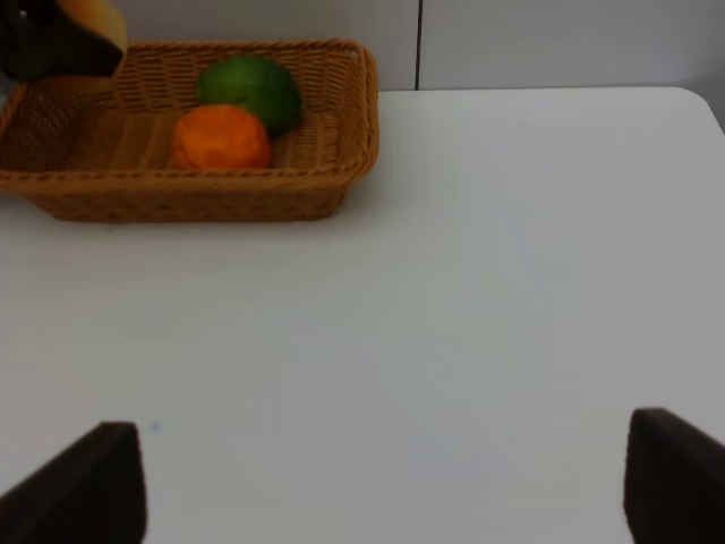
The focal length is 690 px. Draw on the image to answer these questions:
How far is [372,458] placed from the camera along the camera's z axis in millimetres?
418

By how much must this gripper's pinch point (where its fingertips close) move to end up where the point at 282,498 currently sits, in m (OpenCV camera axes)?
(-0.050, 0.099, 0.281)

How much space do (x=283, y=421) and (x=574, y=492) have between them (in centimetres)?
17.9

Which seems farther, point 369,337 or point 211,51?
point 211,51

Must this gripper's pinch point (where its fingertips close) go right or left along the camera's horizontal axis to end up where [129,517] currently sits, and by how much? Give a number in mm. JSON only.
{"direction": "left", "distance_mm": 40}

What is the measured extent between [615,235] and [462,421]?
0.220 m

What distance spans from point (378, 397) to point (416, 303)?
86 mm

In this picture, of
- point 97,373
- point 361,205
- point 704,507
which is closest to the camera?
point 704,507

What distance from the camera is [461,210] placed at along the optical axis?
57.4cm

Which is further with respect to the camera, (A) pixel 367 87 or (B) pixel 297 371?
(A) pixel 367 87

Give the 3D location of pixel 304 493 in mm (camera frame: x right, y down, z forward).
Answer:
(-35, 127, 403)

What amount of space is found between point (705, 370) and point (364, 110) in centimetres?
31.5

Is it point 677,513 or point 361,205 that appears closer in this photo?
point 677,513

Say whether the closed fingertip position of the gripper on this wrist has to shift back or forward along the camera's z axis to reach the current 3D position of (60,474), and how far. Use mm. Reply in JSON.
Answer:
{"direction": "back", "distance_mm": 26}

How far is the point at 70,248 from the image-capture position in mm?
538

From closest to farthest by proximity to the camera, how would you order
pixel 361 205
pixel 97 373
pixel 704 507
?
pixel 704 507
pixel 97 373
pixel 361 205

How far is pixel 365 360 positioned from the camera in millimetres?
468

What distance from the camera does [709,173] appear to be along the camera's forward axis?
608 mm

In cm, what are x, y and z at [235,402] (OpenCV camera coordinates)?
(-8.3, 8.2, 44.4)

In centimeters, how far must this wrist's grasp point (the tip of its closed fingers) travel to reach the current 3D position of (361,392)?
33.4

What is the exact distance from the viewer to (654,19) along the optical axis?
64.1cm

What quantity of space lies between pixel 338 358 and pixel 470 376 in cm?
9.0

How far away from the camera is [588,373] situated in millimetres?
462

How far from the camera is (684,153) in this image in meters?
0.628

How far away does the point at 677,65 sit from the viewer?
2.229ft

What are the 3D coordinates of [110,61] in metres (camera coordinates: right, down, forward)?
(-0.173, -0.145, 0.474)

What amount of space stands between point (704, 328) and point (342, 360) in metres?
0.255
